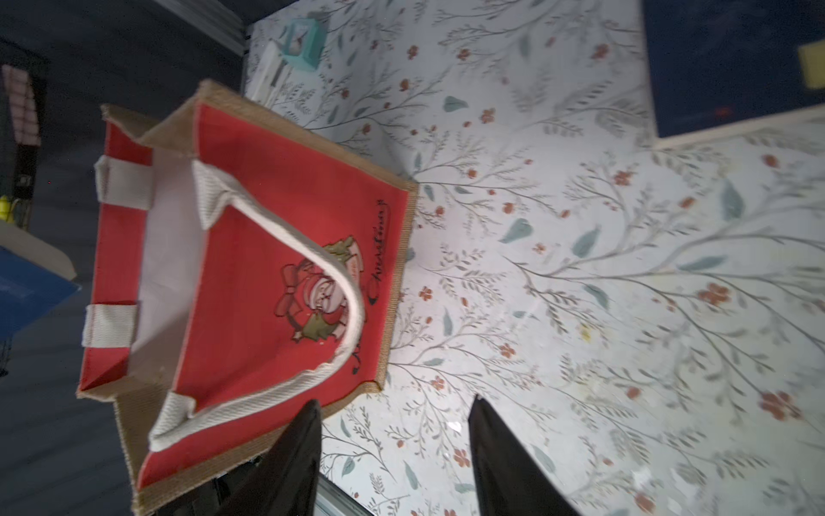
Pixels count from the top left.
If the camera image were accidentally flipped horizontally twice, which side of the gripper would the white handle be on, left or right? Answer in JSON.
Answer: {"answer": "left"}
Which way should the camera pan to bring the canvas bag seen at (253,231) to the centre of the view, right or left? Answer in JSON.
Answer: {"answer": "left"}
